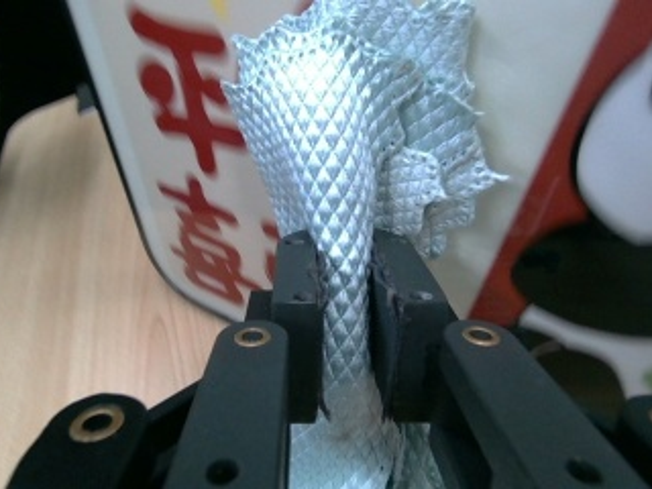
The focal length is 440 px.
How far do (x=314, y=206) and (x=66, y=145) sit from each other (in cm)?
31.9

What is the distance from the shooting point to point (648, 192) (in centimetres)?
8.2

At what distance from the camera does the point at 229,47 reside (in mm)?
116

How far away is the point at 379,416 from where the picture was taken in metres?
0.092

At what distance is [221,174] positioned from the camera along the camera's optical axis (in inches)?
5.74

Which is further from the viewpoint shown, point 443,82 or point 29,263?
point 29,263

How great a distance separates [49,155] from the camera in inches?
12.87

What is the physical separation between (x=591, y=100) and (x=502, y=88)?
0.60 inches

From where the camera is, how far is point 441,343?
0.235 feet

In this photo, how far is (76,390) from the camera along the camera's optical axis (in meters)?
0.199

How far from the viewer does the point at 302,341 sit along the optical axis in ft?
0.242

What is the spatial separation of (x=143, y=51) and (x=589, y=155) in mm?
126

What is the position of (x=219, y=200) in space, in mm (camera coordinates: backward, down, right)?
(-154, -15, -38)

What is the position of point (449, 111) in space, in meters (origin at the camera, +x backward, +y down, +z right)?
(-0.078, -0.023, 0.021)

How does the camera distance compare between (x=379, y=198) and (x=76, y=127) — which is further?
(x=76, y=127)

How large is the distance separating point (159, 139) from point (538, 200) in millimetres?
123

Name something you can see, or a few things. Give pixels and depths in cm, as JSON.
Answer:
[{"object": "cloth", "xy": [353, 131], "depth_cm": 8.6}]
